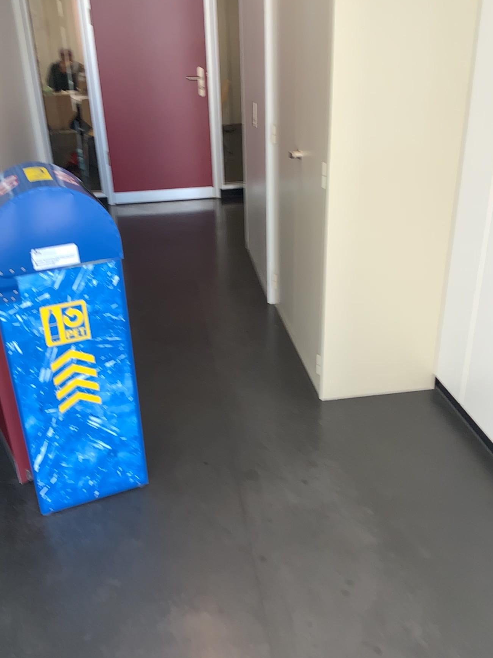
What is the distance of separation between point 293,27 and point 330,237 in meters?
0.90

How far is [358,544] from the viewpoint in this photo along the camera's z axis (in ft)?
6.22

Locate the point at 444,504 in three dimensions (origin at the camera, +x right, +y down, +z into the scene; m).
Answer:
(0.66, 0.58, 2.04)

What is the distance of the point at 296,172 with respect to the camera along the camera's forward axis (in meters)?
2.63

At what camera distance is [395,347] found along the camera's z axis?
2543 mm

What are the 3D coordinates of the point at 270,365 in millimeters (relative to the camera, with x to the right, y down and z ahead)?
(115, 171, 2874)

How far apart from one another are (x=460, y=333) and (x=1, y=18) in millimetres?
3500

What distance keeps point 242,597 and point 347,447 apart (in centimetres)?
78

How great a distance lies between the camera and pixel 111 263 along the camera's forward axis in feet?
5.79

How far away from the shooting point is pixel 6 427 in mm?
2167

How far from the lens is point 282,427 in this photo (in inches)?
96.4

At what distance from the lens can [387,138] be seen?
2.14 meters

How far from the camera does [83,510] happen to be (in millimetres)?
2050

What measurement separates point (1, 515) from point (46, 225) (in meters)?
1.03

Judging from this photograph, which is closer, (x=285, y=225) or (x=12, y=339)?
(x=12, y=339)

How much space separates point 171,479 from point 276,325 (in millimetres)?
1265

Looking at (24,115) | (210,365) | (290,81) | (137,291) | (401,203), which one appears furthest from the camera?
(24,115)

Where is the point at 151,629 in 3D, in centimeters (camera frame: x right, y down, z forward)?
(-26, 81, 165)

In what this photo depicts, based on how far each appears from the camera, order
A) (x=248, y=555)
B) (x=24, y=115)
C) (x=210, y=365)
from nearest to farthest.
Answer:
(x=248, y=555) < (x=210, y=365) < (x=24, y=115)

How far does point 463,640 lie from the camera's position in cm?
160

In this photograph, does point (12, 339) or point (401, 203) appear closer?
point (12, 339)

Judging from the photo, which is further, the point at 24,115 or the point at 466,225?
the point at 24,115

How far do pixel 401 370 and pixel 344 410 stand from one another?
305mm
